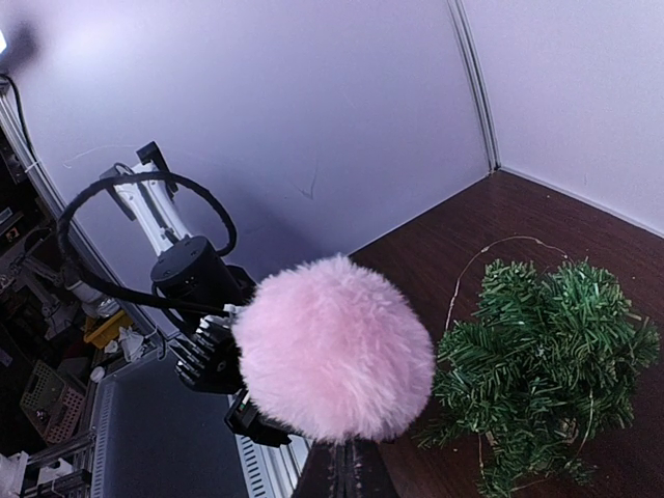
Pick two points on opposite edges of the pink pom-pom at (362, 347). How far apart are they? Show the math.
Actual size: about 5.0 cm
Opposite edges: (243, 377), (427, 331)
Size in the image = sqrt((427 - 243)^2 + (377 - 331)^2) = 190 px
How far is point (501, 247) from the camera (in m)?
0.644
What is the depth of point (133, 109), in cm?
58.0
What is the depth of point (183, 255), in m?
0.260
